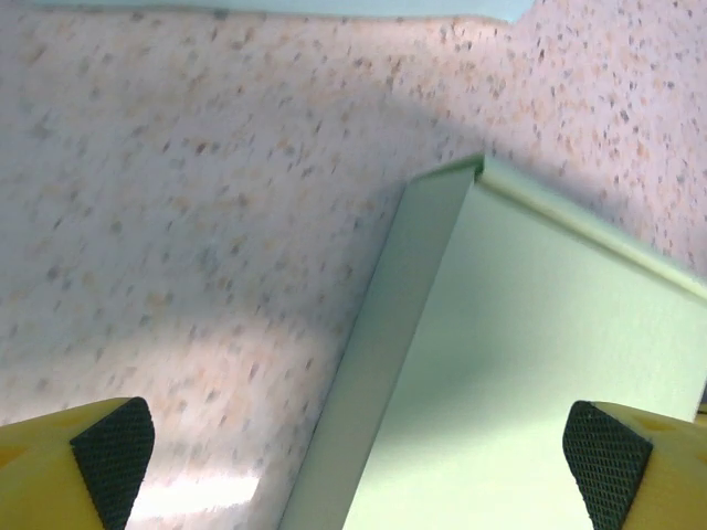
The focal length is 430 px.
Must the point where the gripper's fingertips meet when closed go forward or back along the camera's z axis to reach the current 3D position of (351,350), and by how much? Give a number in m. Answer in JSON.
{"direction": "forward", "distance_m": 0.043}

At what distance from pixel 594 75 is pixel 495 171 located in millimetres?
97

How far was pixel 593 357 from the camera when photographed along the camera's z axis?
121 mm

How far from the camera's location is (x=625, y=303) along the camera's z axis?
12.4 centimetres

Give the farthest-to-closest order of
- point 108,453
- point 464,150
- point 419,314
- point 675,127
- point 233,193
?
point 675,127, point 464,150, point 233,193, point 419,314, point 108,453

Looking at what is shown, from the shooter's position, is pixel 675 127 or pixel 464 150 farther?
pixel 675 127

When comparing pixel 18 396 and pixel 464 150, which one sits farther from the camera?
pixel 464 150

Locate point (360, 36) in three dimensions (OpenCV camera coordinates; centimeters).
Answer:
(0.2, -7.2, 13.6)

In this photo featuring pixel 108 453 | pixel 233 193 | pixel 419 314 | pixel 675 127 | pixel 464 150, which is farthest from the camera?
pixel 675 127

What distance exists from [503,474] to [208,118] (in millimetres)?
128

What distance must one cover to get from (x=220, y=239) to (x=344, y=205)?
0.129 ft

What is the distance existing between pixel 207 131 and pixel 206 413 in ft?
0.272

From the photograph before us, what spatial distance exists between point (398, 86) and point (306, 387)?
0.334 ft

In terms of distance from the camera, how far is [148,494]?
12.4cm

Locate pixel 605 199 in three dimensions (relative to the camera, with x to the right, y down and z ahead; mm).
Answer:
(100, -26, 169)

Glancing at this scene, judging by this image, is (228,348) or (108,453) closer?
(108,453)

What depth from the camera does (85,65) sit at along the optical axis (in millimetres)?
114

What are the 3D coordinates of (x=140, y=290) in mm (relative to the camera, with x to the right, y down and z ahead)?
(-60, 7, 121)

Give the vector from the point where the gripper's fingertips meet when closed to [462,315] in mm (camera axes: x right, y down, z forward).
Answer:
(26, -22, 15)

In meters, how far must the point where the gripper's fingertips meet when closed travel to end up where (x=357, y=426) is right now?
0.023

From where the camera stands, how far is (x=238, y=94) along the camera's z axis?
126mm

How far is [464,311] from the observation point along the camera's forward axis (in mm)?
108

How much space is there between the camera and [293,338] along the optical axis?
13.5 cm

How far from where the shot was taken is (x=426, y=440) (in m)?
0.107

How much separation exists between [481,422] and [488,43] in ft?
0.411

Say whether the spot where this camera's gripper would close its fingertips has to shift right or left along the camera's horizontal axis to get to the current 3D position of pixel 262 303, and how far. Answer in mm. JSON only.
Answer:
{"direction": "left", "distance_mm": 29}

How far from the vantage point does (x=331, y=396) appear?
0.136m
